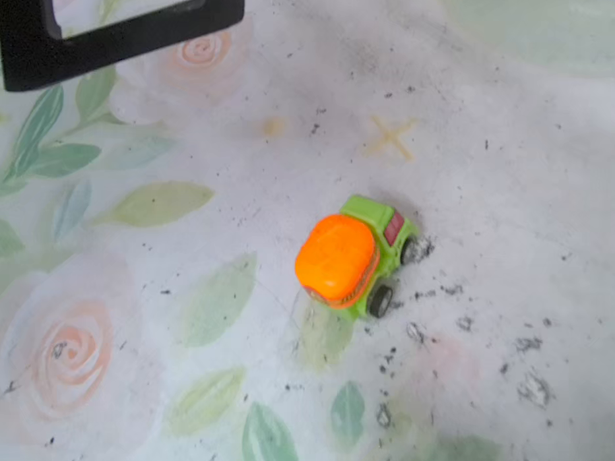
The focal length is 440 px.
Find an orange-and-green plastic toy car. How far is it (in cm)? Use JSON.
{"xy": [363, 241], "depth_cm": 15.8}
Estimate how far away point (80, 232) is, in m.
0.228
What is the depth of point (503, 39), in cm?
23.3
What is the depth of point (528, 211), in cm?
19.1
